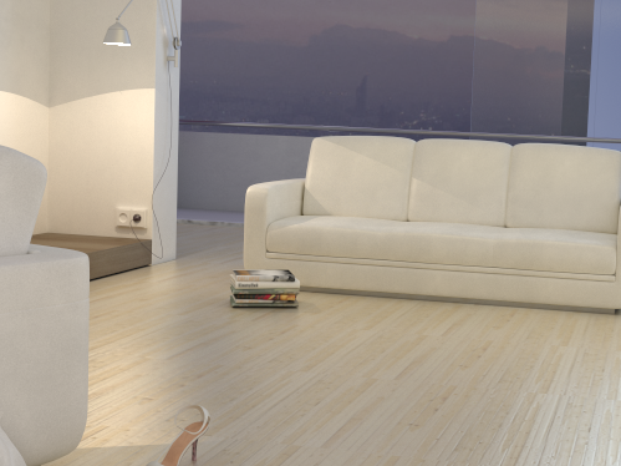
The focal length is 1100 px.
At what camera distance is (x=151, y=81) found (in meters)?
6.86

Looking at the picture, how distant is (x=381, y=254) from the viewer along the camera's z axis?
592cm

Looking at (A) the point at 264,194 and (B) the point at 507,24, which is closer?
(A) the point at 264,194

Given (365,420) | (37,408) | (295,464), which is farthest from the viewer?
(365,420)

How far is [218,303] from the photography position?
18.5ft

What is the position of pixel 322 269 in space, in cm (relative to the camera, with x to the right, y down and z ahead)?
(7, 20, 602)

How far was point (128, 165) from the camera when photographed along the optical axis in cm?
695

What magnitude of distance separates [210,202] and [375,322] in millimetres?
5777

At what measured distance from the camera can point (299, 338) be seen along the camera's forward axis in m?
4.79

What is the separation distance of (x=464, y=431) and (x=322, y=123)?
36.0ft

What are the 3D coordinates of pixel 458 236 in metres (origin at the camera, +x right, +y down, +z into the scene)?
(0.78, 0.02, 5.79)

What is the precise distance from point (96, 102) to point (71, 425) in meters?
4.39

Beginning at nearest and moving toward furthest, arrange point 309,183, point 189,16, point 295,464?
point 295,464 → point 309,183 → point 189,16

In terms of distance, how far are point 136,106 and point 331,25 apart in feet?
24.7

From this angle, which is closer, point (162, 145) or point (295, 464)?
point (295, 464)

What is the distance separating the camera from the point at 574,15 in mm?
8546

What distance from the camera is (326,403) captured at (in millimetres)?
3708

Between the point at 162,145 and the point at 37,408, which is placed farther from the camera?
the point at 162,145

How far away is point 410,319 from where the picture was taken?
209 inches

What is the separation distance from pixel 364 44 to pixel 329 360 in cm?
1034

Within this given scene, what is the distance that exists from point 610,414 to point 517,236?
221 centimetres

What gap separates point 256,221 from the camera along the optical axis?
20.1ft

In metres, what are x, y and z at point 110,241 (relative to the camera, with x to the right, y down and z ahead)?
(-1.19, 0.05, 6.79)
